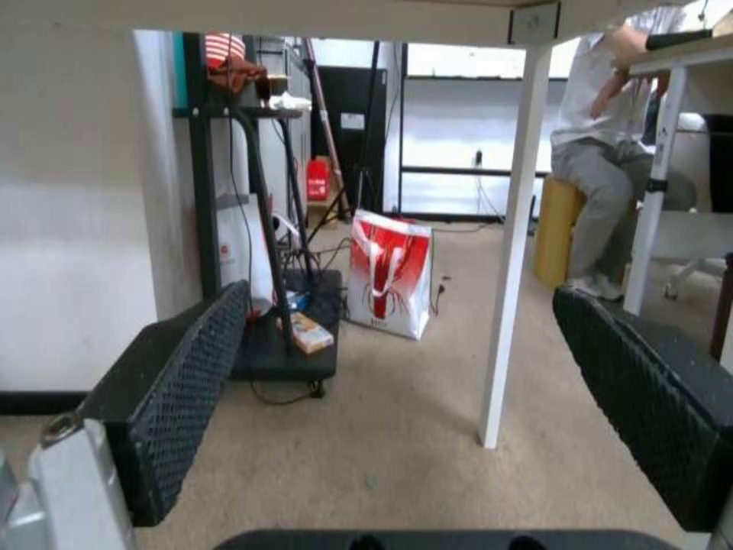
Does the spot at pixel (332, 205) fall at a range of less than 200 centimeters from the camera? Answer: No
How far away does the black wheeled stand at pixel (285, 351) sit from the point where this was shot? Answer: The camera is separated from the black wheeled stand at pixel (285, 351) by 104.8 centimeters.
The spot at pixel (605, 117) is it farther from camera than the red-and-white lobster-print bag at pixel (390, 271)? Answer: Yes
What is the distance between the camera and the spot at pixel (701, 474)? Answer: Along the camera's viewing axis, the spot at pixel (701, 474) is 7.2 centimeters out.
